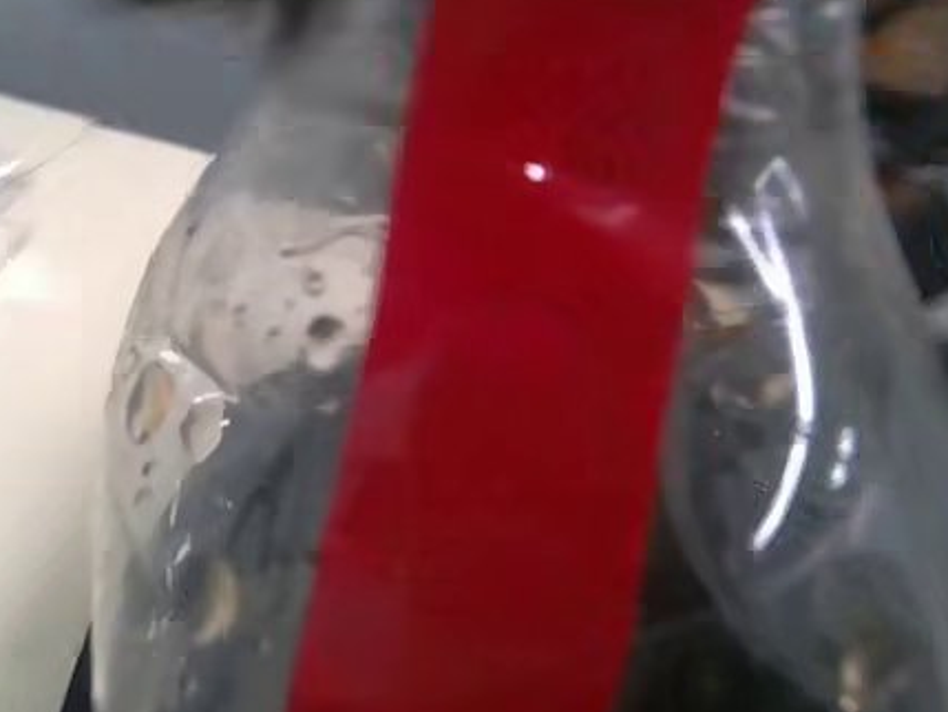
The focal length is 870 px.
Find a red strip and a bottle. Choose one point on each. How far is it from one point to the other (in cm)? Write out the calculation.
Red strip: at (465, 646), depth ~ 6.3 cm
Bottle: at (538, 500), depth ~ 6.4 cm
Gap across the image ~ 1.2 cm
Depth gap = 6.4 - 6.3 = 0.1 cm
Total distance = sqrt(gap across the image**2 + depth gap**2) = sqrt(1.2**2 + 0.1**2) = 1.2 cm
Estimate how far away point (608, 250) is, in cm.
6.7
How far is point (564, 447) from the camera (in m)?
0.064
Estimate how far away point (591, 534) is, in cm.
6.4
